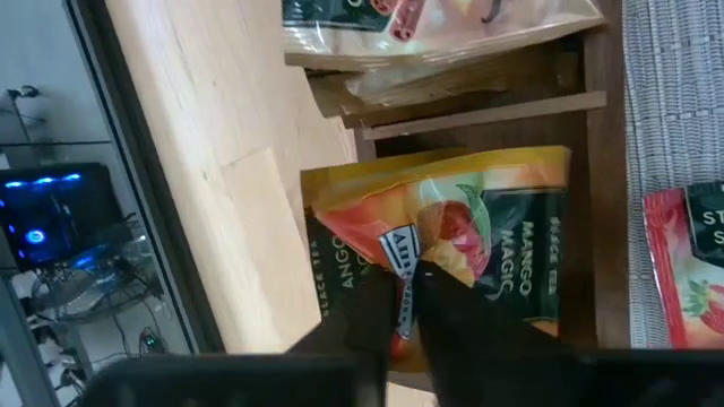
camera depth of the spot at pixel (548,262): 10.2 centimetres
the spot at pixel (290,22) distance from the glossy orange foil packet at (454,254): 7.3 centimetres
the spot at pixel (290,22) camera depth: 8.8 centimetres
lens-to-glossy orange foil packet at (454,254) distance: 10.1 centimetres
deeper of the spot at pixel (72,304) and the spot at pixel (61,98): the spot at pixel (61,98)
